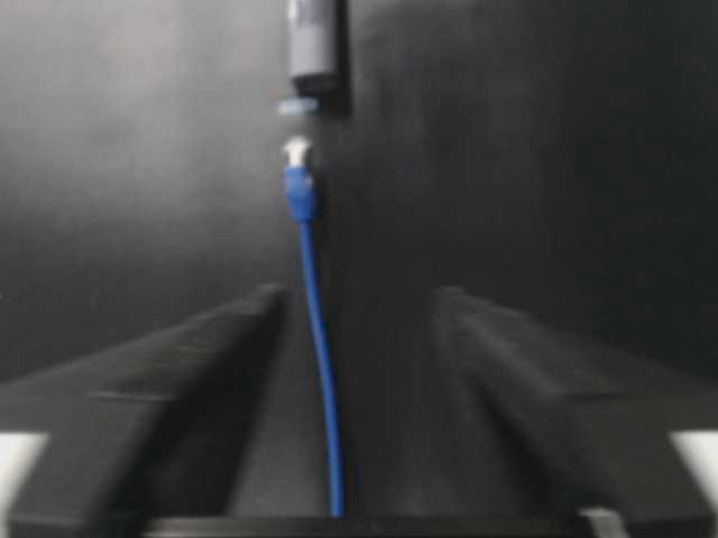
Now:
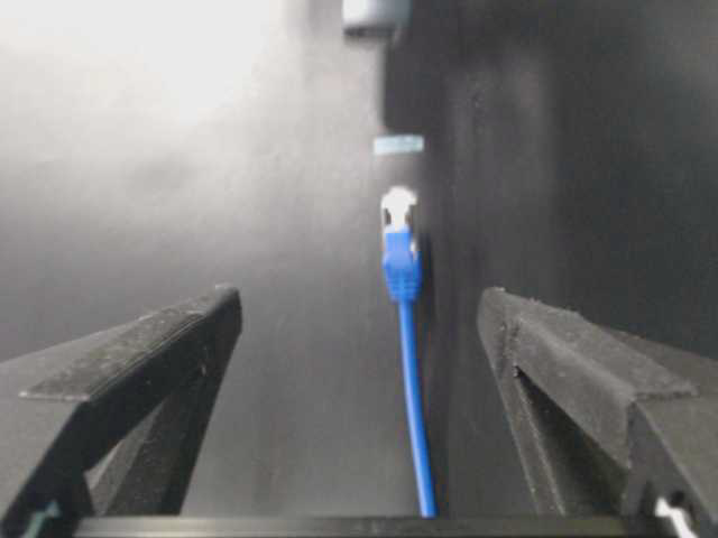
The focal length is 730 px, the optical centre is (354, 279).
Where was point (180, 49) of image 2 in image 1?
[121, 34]
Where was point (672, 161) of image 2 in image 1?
[501, 110]
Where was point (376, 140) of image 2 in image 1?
[279, 102]
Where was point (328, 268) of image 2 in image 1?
[245, 201]
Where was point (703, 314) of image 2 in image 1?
[524, 222]
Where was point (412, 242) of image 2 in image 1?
[308, 177]
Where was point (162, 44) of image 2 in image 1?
[107, 30]
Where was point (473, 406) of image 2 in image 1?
[357, 297]
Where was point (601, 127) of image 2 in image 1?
[449, 85]
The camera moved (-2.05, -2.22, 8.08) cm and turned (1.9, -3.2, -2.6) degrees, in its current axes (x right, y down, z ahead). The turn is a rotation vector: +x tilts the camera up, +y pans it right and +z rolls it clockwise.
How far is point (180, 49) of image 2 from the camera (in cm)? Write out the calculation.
Match in image 1: (121, 34)
Lens distortion: small
Corrected for the turn = (121, 34) rotated by (-1.9, 3.2, 2.6) degrees = (178, 55)
Parallax in y = 55 - 49 = 6 px, too small to triangulate
Depth by eye ~ 28.0 cm
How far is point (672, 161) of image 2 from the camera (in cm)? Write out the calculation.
Match in image 1: (501, 110)
Lens distortion: small
Corrected for the turn = (501, 110) rotated by (-1.9, 3.2, 2.6) degrees = (550, 141)
Parallax in x = 550 - 672 = -122 px
Pixels from centre = 550 - 354 = 196 px
Depth = (focal length * move right - pixels from centre * move ahead) / parallax = (730 * (-2.05) - 196 * 8.08) / (-122) = (-1496.5 - 1583.68) / (-122) = -3080.18 / (-122) = 25.2 cm
